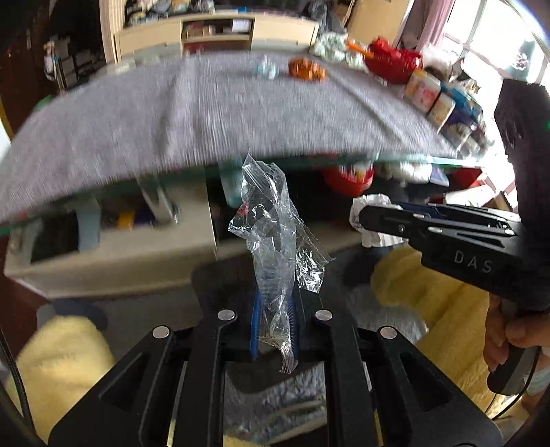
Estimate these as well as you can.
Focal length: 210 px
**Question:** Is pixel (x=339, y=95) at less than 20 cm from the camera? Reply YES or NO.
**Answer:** NO.

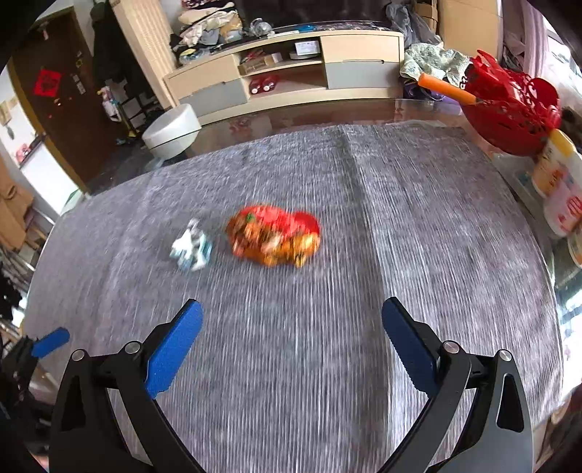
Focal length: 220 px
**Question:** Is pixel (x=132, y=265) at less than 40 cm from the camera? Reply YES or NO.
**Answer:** YES.

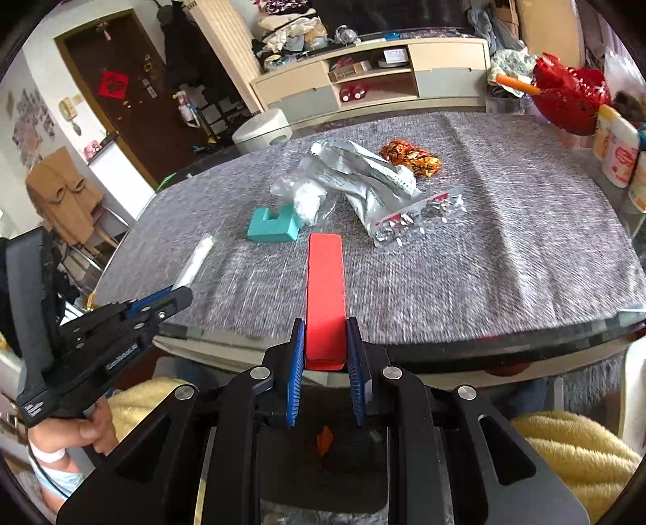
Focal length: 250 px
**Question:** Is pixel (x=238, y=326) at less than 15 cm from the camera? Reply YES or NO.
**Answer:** NO.

